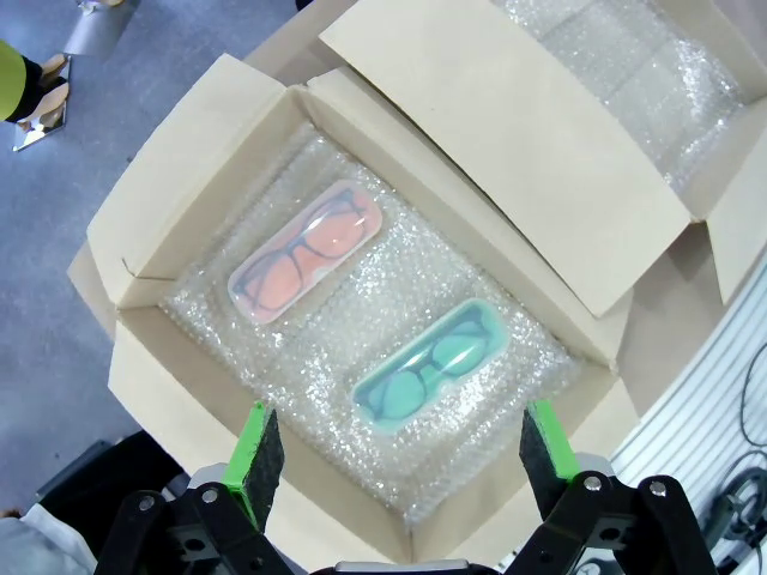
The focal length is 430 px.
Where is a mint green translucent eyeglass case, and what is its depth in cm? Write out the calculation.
Location: (428, 365)
Edges: (364, 412), (498, 315)
Apparent size = √((498 - 364)² + (412 - 315)²) = 165 px
Real size ≈ 14.9 cm
Depth = focal length · real size / apparent size = 430 · 14.9 / 165 = 38.8 cm
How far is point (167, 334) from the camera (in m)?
0.372
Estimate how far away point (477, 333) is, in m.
0.376
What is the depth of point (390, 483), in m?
0.407
